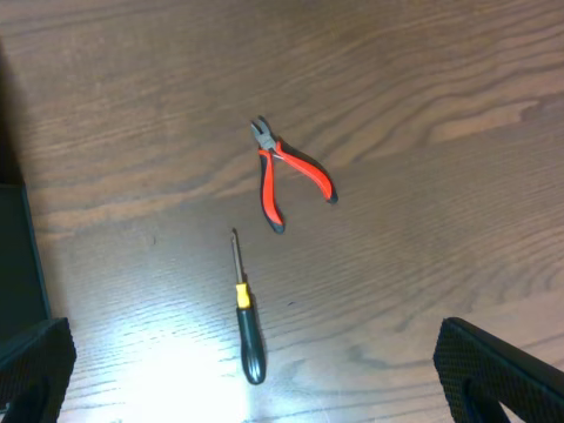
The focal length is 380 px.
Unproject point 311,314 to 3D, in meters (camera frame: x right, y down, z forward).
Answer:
(0.029, 0.104, 0.388)

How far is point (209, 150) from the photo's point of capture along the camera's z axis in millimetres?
368

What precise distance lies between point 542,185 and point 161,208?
15.30 inches

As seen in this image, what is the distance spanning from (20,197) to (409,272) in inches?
15.15

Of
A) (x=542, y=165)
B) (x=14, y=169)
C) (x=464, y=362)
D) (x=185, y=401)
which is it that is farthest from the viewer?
(x=542, y=165)

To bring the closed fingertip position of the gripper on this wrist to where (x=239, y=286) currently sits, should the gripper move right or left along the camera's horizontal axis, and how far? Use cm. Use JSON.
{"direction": "left", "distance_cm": 3.4}

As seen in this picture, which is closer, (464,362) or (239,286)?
(464,362)

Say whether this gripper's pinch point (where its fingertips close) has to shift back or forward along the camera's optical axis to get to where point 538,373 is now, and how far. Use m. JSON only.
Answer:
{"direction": "back", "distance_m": 0.022}

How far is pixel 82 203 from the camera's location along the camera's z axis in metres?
0.355

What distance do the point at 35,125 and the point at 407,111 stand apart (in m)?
0.364

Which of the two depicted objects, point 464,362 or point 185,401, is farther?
point 185,401

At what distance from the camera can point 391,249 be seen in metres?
0.395

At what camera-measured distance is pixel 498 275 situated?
1.348 ft

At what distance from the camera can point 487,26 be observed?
1.301 feet

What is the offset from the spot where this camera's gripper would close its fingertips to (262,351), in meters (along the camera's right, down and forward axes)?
(-0.012, 0.104, 0.282)

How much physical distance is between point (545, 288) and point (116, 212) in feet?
1.464

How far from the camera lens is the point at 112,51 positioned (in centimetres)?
35.2

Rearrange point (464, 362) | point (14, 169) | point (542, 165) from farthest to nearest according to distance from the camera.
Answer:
1. point (542, 165)
2. point (14, 169)
3. point (464, 362)

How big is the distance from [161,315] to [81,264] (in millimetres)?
93

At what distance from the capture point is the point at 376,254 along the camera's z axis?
0.394m

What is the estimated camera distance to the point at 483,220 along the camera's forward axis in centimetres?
40.6

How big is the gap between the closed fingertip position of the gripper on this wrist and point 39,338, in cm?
4.8

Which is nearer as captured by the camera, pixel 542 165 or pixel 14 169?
pixel 14 169

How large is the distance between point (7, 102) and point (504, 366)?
426 mm

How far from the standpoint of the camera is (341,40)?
1.244 ft

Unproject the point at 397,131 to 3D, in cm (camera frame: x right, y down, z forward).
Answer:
(11.5, -8.0, 39.0)

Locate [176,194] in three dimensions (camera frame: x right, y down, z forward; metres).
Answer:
(-0.103, -0.017, 0.366)
